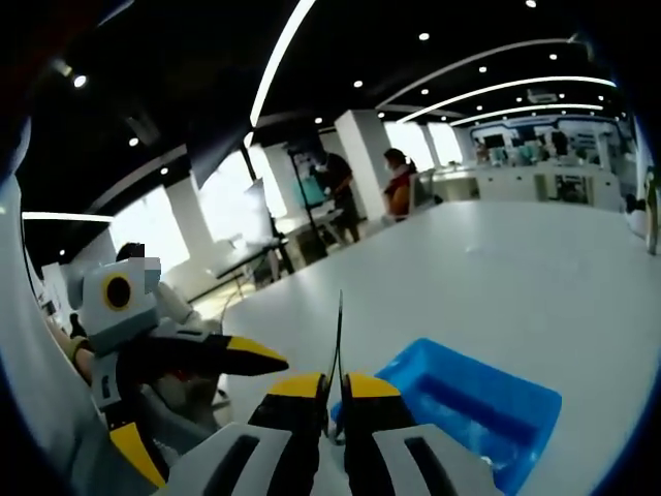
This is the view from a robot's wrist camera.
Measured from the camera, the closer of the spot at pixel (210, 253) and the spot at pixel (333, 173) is the spot at pixel (333, 173).
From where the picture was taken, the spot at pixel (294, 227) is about 2.13 metres away.
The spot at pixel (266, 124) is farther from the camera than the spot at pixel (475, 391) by 3.01 metres.
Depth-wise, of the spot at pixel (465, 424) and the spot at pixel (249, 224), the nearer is the spot at pixel (465, 424).
